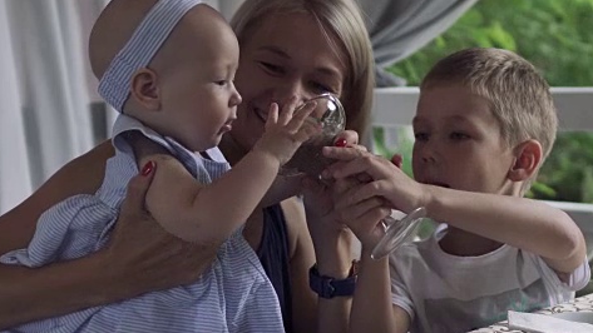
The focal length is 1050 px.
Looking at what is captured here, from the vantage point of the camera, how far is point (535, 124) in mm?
1652

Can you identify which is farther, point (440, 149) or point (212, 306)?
point (440, 149)

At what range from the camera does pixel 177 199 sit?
4.06ft

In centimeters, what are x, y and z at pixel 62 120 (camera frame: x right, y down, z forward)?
(-51, -10, 228)

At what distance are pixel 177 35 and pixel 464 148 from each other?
521 millimetres

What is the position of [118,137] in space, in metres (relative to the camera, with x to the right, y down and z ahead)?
(-0.23, -0.04, 1.34)

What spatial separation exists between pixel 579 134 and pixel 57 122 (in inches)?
150

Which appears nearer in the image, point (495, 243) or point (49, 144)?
point (495, 243)

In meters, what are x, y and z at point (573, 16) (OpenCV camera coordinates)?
(1.50, -0.81, 5.63)

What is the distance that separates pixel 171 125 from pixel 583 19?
4714 millimetres

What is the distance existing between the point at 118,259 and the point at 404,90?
1.55 meters

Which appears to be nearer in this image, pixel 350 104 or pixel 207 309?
pixel 207 309

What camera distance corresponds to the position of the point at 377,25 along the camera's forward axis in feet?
9.38

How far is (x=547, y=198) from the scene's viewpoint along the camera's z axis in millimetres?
5654

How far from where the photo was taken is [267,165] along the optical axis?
119 cm

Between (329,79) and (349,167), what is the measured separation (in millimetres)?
356

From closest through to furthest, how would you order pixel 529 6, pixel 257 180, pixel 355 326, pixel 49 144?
pixel 257 180 < pixel 355 326 < pixel 49 144 < pixel 529 6

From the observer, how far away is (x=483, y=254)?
1608mm

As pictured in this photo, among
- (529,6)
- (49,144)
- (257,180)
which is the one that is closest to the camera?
(257,180)

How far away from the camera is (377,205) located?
133cm

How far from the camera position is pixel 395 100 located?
2.79 m

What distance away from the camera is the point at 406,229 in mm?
1273

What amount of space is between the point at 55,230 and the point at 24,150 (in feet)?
2.96
